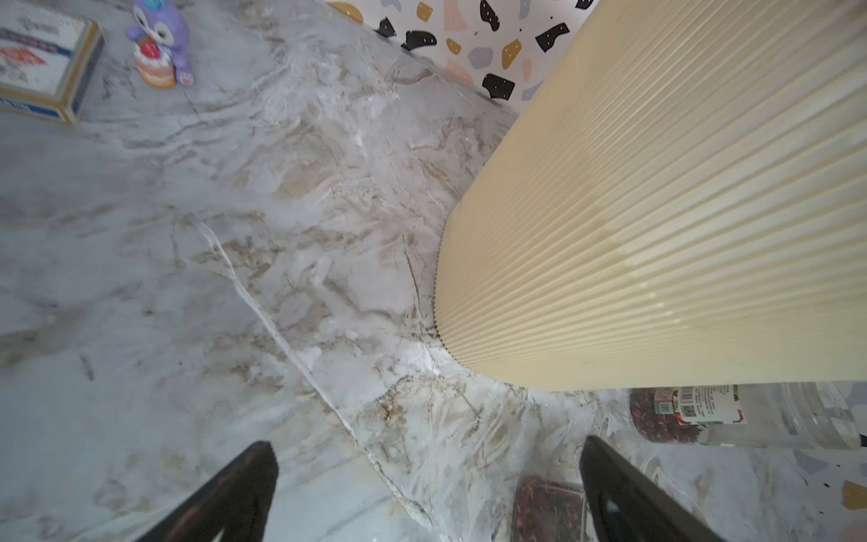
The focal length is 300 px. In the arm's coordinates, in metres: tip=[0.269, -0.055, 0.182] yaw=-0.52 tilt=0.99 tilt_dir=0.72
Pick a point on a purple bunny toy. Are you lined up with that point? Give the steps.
Purple bunny toy: at (160, 35)
Going straight down, the gripper lands at: (328, 445)
Error right in the image: about -0.180 m
Error up in the image: about 0.283 m
Image right, in the arm's axes = (cos(yaw), sin(yaw)) = (cos(-0.52), sin(-0.52)) = (0.868, -0.497)
Image up, in the arm's axes = (-sin(yaw), cos(yaw)) = (0.497, 0.868)
Move = error right * image right + error up * image up = -0.180 * (0.868, -0.497) + 0.283 * (0.497, 0.868) = (-0.016, 0.335) m
New position = tip + move = (0.269, -0.055) + (-0.016, 0.335) = (0.253, 0.280) m
Length of the move = sqrt((-0.016)^2 + 0.335^2) = 0.335 m
Lined up (within 0.02 m)? 0.335 >= 0.02, so no
